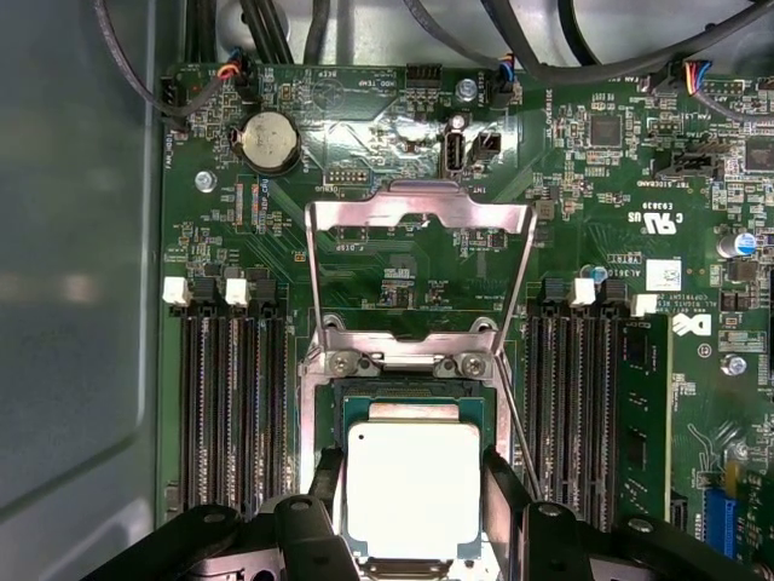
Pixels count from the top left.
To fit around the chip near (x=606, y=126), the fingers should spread 1.1 centimetres.
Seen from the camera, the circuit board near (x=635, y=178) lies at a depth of 17.5 centimetres.
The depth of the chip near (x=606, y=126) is 17.5 centimetres.
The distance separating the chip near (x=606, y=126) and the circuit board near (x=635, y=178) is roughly 2.2 centimetres.
